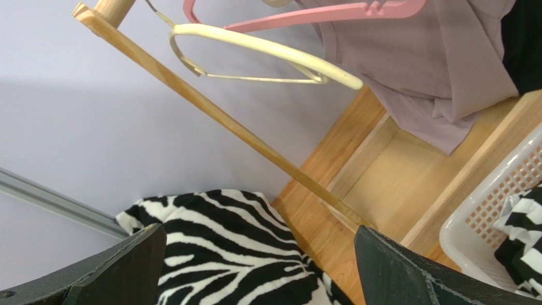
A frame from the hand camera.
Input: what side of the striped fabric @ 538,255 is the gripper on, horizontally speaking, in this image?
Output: Left
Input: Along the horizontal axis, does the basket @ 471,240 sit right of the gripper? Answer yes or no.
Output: Yes
